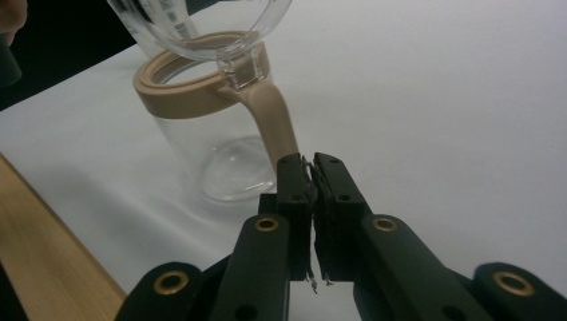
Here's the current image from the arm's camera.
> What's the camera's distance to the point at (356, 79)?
29.6 centimetres
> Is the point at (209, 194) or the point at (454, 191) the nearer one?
the point at (454, 191)
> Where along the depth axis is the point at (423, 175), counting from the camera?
19.2 centimetres
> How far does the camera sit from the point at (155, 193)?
23.5 centimetres
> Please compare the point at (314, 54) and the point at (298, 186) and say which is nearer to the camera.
the point at (298, 186)
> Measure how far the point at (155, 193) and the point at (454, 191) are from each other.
21.6 centimetres
